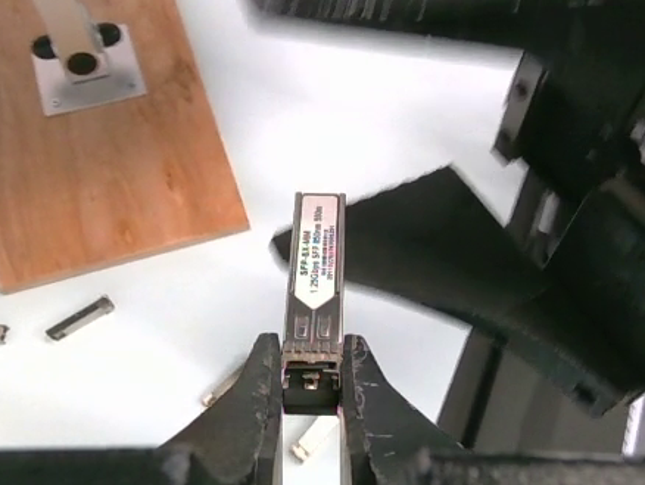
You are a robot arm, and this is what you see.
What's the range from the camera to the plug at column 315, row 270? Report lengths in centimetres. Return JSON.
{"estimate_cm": 13.7}

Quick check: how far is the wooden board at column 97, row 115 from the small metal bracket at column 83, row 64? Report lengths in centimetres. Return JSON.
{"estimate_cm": 5.3}

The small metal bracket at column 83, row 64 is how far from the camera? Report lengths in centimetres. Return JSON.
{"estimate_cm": 53.6}

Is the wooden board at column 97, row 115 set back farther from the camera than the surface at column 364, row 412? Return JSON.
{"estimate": true}

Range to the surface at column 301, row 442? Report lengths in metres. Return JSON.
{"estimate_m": 0.453}

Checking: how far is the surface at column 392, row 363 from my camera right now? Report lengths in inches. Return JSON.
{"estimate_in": 19.4}

